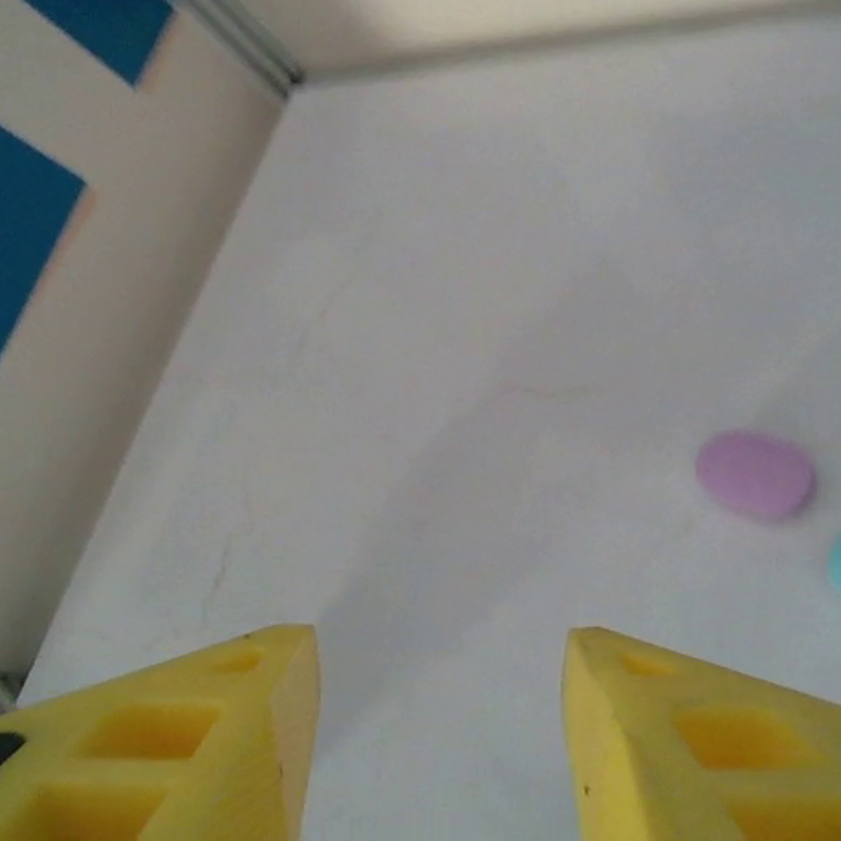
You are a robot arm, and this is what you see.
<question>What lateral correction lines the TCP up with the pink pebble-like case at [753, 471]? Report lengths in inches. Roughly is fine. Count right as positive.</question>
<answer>7</answer>
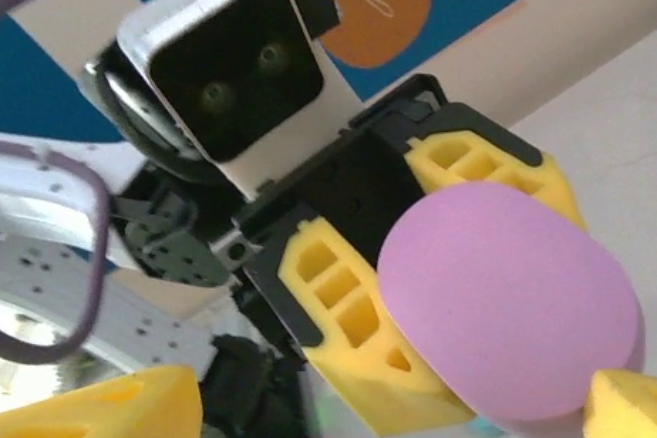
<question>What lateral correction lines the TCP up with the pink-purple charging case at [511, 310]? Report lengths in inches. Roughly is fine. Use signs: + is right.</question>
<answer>1</answer>
